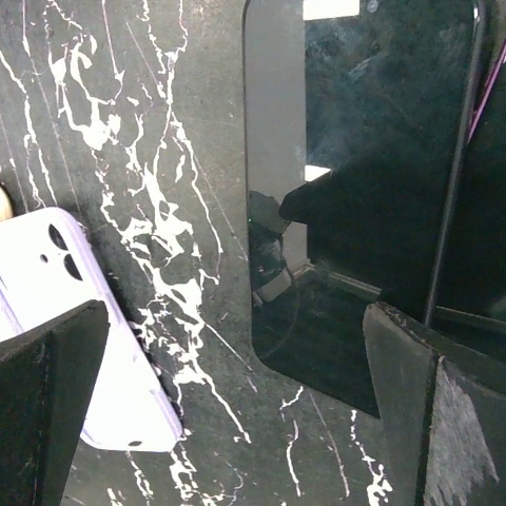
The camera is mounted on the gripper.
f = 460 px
how far to the phone seen at (32, 253) from the fingertips
A rough figure will do. Don't use digits.

Six inches.

